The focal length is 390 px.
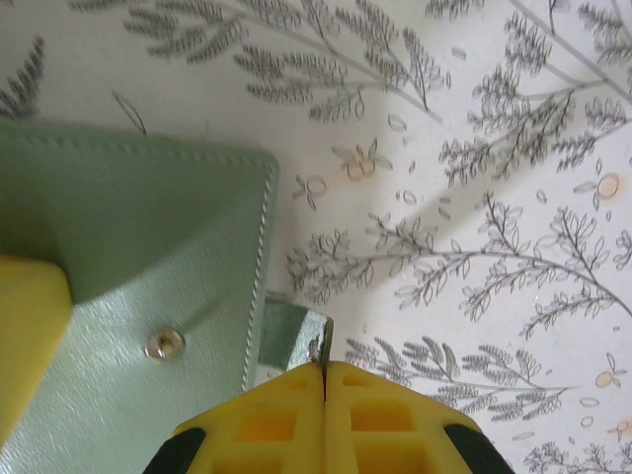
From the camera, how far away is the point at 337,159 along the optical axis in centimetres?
11.5

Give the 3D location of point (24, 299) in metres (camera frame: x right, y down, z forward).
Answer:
(-0.061, 0.013, 0.079)

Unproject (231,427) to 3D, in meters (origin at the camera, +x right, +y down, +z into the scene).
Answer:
(-0.015, 0.032, 0.064)

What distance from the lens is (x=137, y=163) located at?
97mm

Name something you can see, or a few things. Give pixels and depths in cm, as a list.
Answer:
- metal snap stud (164, 344): 11.2 cm

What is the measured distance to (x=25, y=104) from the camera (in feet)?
0.310

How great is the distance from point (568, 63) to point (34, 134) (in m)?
0.154

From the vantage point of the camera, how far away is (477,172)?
4.97 inches

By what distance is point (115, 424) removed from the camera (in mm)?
117

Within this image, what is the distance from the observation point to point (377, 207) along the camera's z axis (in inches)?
4.83

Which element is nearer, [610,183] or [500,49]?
[500,49]

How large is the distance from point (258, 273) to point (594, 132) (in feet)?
0.405

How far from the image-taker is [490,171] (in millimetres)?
127

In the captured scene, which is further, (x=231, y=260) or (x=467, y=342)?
(x=467, y=342)

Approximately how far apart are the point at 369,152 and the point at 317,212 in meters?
0.024

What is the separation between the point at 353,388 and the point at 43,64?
0.343ft

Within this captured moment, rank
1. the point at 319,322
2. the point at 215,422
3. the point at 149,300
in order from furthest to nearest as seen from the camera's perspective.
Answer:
the point at 319,322, the point at 149,300, the point at 215,422

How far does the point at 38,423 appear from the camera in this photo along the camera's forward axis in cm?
11.1
